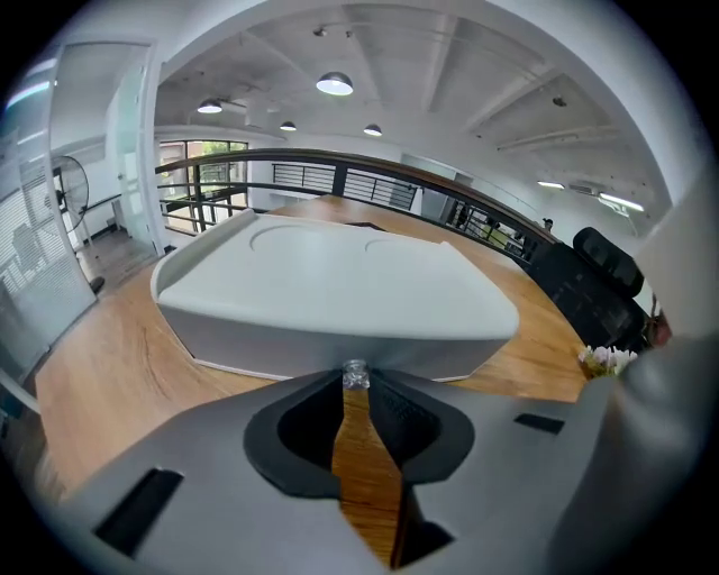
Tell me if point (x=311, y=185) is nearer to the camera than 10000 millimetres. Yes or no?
Yes

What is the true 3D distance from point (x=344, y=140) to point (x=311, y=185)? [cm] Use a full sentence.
Taking depth into account, point (x=344, y=140) and point (x=311, y=185) are 224.8 centimetres apart.

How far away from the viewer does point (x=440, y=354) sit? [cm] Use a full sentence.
In this image, the depth of point (x=440, y=354) is roughly 10.3 centimetres.

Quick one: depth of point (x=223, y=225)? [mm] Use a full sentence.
The range from the camera to point (x=223, y=225) is 113 millimetres.

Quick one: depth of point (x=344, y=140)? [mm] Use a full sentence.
From the lens, point (x=344, y=140) is about 5053 millimetres away.

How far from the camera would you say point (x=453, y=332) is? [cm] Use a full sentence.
Along the camera's viewing axis, point (x=453, y=332) is 9.5 centimetres out.

